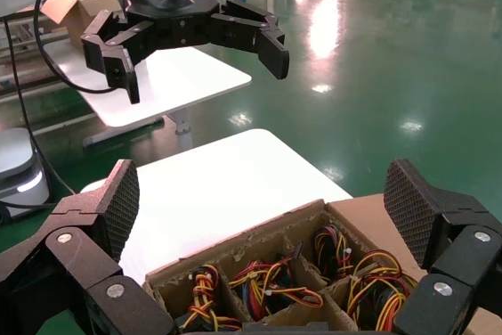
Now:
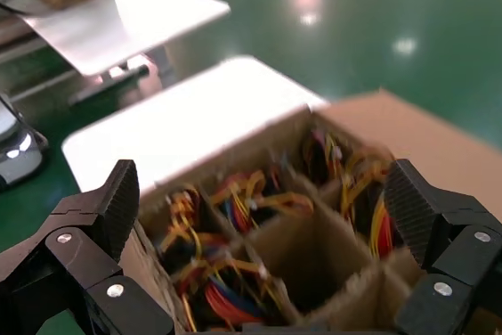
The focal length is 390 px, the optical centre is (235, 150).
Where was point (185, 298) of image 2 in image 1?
out of view
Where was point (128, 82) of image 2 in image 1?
[142, 131]
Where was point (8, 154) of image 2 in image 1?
[18, 188]
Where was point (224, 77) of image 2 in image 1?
[240, 146]
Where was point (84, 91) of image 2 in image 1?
[99, 134]
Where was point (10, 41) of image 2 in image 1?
[38, 80]
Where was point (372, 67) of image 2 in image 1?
[379, 146]
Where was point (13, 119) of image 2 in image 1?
[30, 155]
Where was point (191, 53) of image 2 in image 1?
[207, 111]
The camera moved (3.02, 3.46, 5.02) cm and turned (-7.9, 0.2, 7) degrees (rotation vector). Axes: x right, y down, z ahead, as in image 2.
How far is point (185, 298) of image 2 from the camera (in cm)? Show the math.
Same point in image 1: out of view, so can't triangulate
Depth ≈ 33.4 cm
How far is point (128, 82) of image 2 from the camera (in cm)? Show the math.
Same point in image 1: (142, 131)
Lens distortion: small
Without the rotation = (142, 131) rotated by (7.9, -0.2, -7) degrees = (134, 88)
Shift in x = 134 − 128 = 6 px, too small to triangulate
Depth ≈ 248.2 cm
